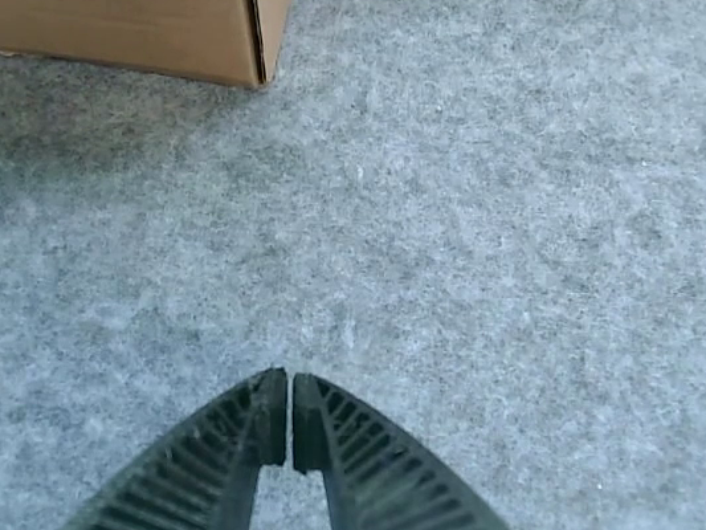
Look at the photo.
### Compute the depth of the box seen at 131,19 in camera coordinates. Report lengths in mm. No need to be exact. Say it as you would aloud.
one hundred sixty-four millimetres

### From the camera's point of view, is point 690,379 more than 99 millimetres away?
yes

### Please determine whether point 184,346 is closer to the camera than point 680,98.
yes

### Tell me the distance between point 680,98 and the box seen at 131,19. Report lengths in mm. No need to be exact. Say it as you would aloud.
one hundred seventy-one millimetres

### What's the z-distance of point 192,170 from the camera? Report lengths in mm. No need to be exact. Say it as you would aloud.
one hundred seventy-nine millimetres

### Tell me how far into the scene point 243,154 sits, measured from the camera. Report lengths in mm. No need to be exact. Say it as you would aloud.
one hundred eighty-two millimetres

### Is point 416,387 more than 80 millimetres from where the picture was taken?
yes

